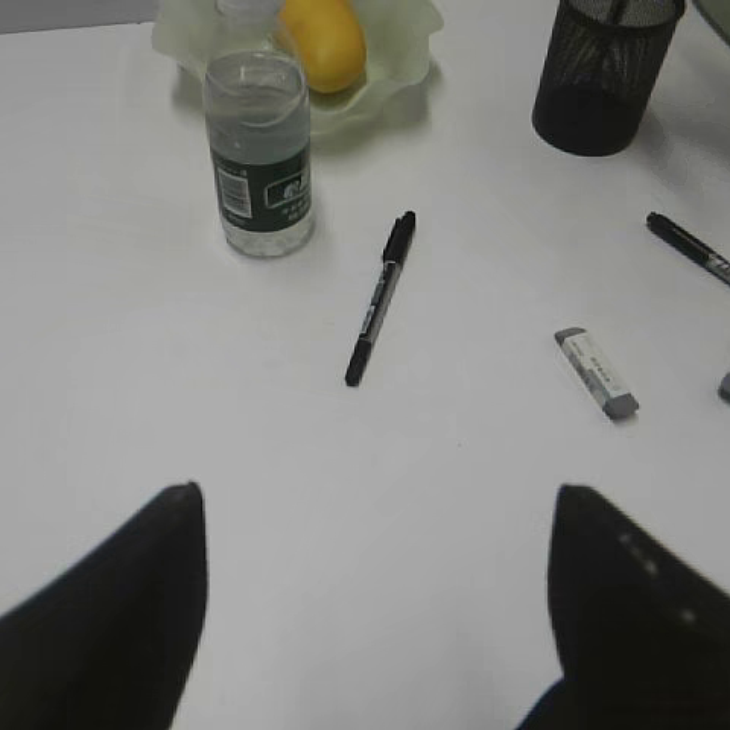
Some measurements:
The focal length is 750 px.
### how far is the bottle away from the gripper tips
329 mm

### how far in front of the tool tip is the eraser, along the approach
283 mm

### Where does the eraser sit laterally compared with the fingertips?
right: 128 mm

